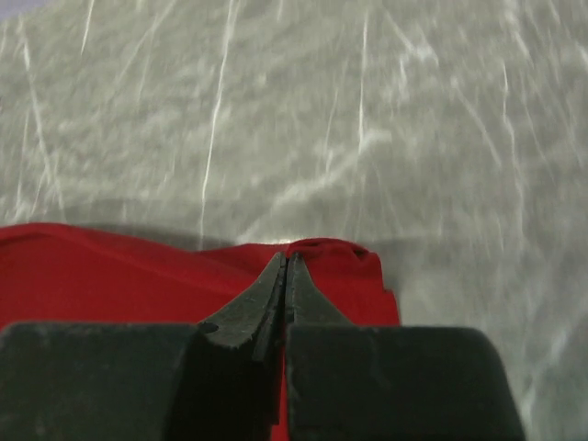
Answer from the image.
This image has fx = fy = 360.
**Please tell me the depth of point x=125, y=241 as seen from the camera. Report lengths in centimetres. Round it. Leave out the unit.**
30

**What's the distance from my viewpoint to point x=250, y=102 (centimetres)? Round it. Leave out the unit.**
28

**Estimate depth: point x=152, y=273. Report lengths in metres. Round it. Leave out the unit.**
0.28

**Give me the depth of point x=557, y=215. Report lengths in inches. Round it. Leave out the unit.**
9

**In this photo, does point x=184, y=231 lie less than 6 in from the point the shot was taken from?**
No

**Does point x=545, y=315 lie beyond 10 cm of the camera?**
Yes

